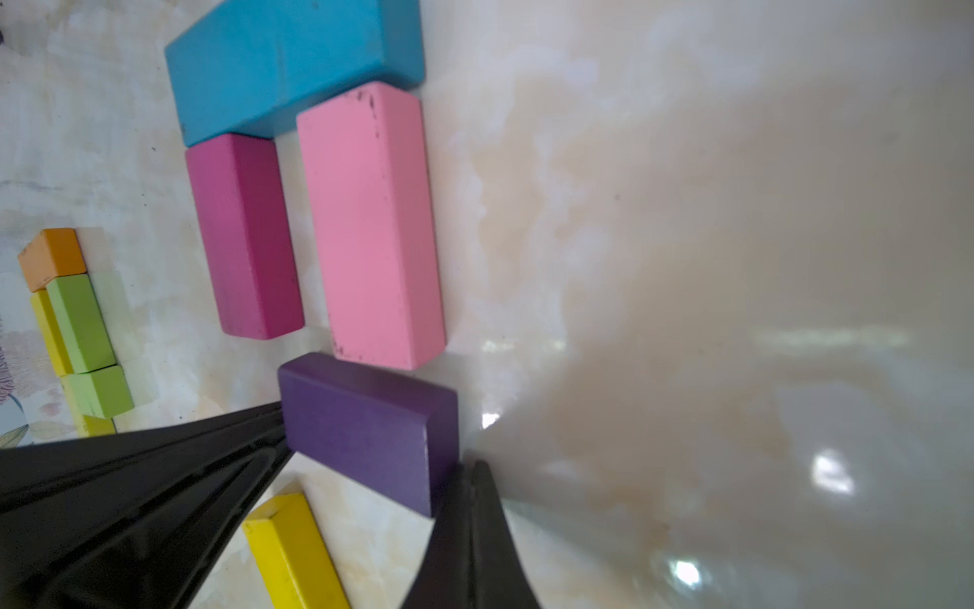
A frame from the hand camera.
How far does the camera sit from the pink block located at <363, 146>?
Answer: Around 7.5 centimetres
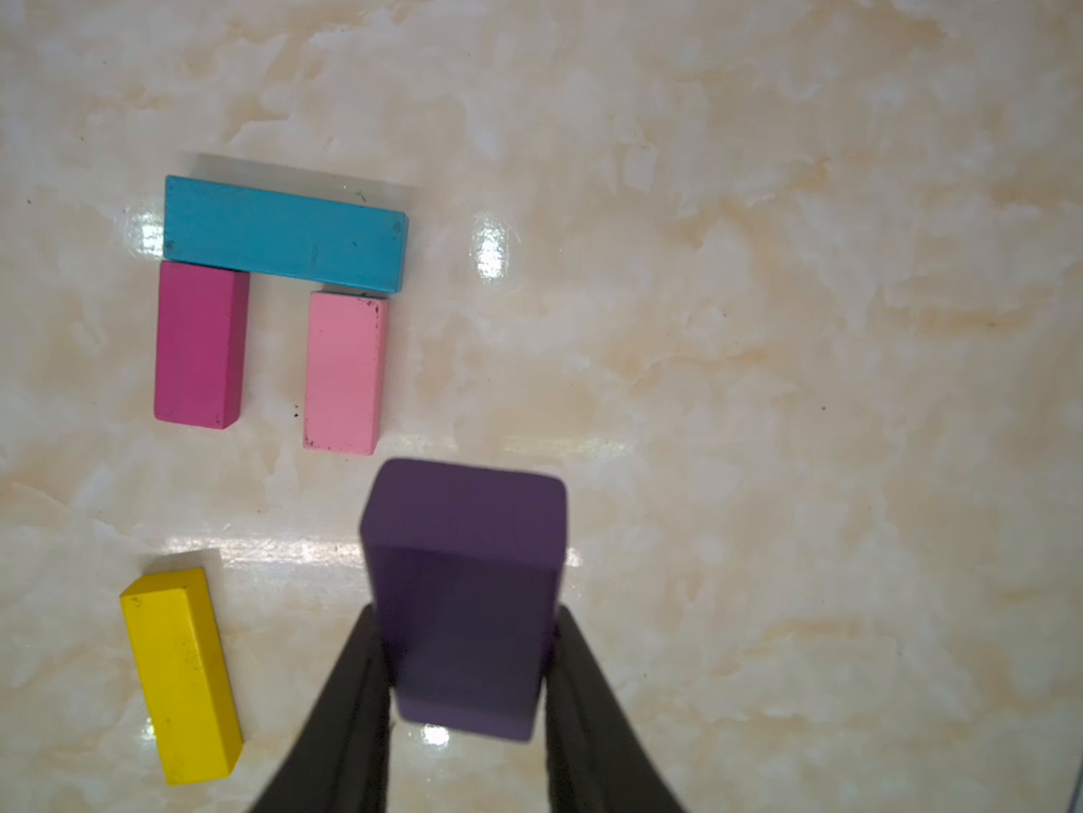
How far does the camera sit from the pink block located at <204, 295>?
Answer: Around 18.6 centimetres
